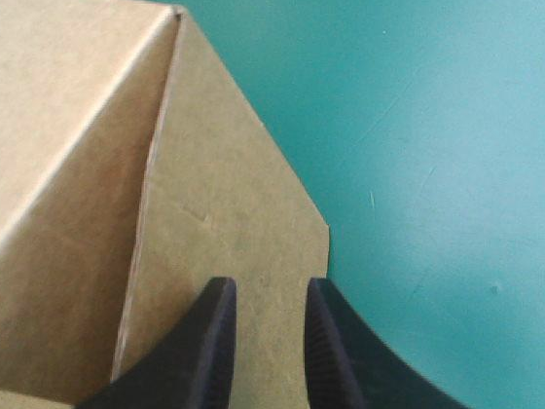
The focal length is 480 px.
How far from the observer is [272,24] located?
1.017ft

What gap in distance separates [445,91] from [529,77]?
40 mm

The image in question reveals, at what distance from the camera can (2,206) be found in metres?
0.08

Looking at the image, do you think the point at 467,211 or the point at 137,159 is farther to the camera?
the point at 467,211

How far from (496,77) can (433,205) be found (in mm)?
75

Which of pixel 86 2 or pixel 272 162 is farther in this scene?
pixel 272 162

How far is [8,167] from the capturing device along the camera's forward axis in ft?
0.29

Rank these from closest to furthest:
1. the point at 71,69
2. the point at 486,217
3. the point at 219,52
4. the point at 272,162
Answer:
the point at 71,69, the point at 272,162, the point at 486,217, the point at 219,52

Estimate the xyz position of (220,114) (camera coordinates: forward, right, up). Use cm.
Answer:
(13.1, -1.4, 2.5)

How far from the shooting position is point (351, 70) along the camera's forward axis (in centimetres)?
28.5

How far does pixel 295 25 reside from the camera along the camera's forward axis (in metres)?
0.30

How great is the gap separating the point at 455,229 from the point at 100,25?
0.20 metres

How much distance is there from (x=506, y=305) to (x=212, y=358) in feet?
0.65

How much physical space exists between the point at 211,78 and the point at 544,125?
191 millimetres

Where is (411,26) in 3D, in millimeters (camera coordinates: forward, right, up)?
(275, 80, 102)

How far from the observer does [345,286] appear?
269 millimetres

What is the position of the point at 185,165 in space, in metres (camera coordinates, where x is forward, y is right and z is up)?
(0.115, -0.021, 0.010)

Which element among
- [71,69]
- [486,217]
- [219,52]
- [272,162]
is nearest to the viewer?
[71,69]

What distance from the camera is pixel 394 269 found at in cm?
26.1

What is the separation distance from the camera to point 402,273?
0.26m

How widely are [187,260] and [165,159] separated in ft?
0.08

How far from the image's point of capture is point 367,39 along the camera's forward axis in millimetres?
284

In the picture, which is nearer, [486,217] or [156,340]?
[156,340]
